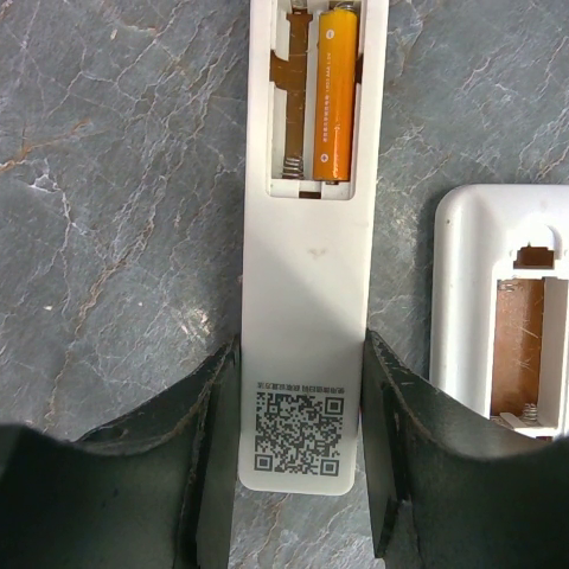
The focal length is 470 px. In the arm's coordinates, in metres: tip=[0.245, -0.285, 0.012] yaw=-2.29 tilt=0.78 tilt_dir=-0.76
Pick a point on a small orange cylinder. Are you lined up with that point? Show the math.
Small orange cylinder: at (338, 24)
Spot straight below the gripper: (302, 346)
Offset right in the image: about 0.009 m
Offset up in the image: about 0.090 m
Image right, in the arm's axes = (cos(yaw), sin(yaw)) = (cos(-2.29), sin(-2.29)) = (-0.659, -0.752)
Image up, in the arm's axes = (-sin(yaw), cos(yaw)) = (0.752, -0.659)
Move = offset right * image right + offset up * image up = 0.009 * (-0.659, -0.752) + 0.090 * (0.752, -0.659) = (0.062, -0.066) m
Target = tip + move = (0.245, -0.285) + (0.062, -0.066) = (0.307, -0.351) m
Distance to move = sqrt(0.062^2 + (-0.066)^2) = 0.091 m
Lined up (within 0.02 m)? 0.091 >= 0.02, so no
